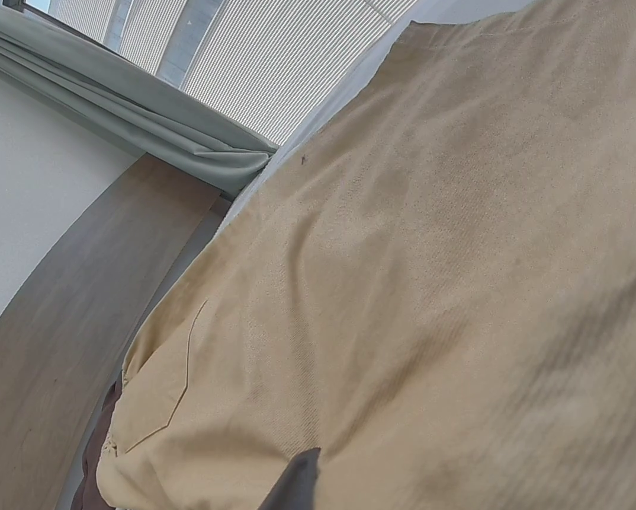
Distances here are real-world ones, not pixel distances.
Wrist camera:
The distance of the spot at pixel (404,186) from the spot at pixel (132,166) is about 136.8cm.
Along the camera's viewing axis, the spot at pixel (184,416) is 17.4cm out.
Between the spot at pixel (66,423) and the spot at pixel (184,416), the distance is 81.7cm.
Comparing how far the spot at pixel (80,249) and the spot at pixel (132,166) are from the camera, the nearer is the spot at pixel (80,249).
Measured from the camera, the spot at pixel (404,186) is 14.8cm away.
